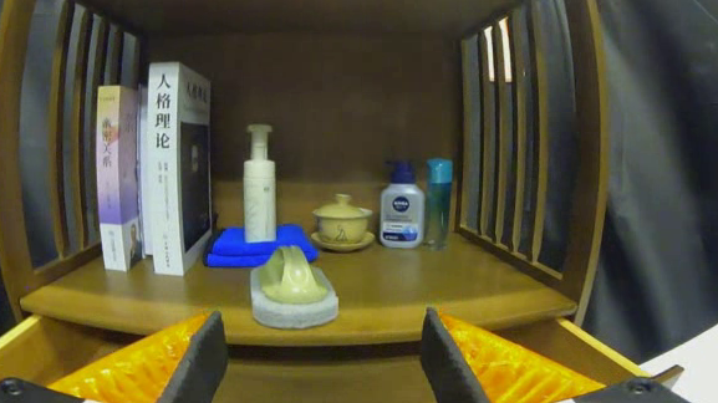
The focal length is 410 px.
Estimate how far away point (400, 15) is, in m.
0.534
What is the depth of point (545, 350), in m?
0.312
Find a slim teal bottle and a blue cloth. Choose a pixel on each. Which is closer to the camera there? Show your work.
Slim teal bottle: pixel (441, 171), depth ≈ 53.9 cm
Blue cloth: pixel (237, 251), depth ≈ 47.0 cm
Comparison: 47.0 < 53.9
Answer: blue cloth
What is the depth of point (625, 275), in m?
0.823
